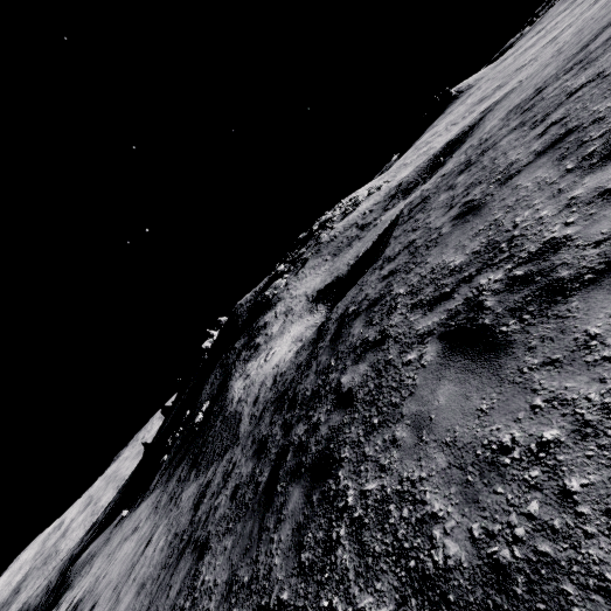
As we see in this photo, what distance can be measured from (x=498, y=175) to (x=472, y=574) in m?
6.90

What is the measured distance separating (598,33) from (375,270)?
8.16 meters

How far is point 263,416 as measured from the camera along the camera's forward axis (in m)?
11.0

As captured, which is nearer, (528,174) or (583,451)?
(583,451)

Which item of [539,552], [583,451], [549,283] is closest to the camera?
[539,552]

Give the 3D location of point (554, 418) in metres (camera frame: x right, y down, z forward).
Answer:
(1.45, 0.66, 2.06)

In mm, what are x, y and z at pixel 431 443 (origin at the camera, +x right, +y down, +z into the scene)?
(1021, 1109, 2907)

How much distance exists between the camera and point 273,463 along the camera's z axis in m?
6.69

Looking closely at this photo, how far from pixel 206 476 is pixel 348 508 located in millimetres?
11083

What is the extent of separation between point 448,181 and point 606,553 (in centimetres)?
1121

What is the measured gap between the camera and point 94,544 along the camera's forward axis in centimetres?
3723

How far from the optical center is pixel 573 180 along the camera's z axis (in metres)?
4.09

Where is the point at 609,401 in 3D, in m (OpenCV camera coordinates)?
(1.60, 0.50, 1.85)

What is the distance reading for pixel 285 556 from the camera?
3916 mm

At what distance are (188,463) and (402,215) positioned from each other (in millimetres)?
15347

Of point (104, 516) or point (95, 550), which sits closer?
point (95, 550)

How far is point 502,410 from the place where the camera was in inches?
96.7

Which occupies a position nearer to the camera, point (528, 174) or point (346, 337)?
point (528, 174)

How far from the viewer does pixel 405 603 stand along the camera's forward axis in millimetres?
2127

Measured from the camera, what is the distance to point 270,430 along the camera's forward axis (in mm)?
8791

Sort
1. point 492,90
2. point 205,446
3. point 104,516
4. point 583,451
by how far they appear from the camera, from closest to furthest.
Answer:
point 583,451 → point 205,446 → point 492,90 → point 104,516

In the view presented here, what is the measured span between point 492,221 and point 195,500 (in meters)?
11.2

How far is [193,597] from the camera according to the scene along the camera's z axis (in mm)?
5711
